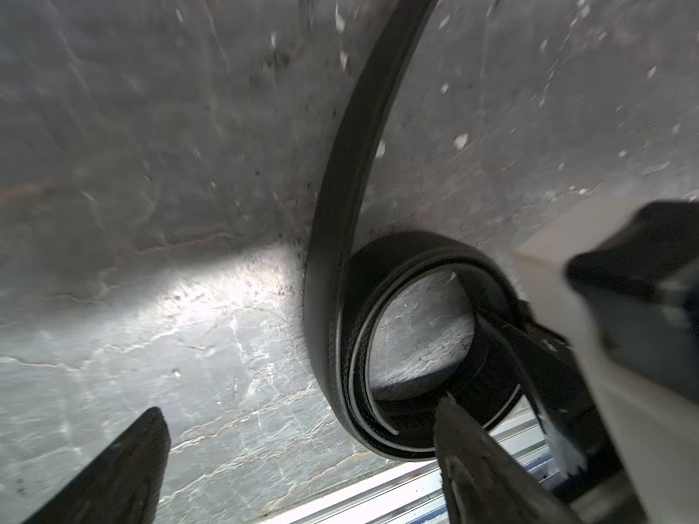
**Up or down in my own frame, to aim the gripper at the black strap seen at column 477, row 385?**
Down.

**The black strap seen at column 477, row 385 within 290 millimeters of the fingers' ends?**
Yes.

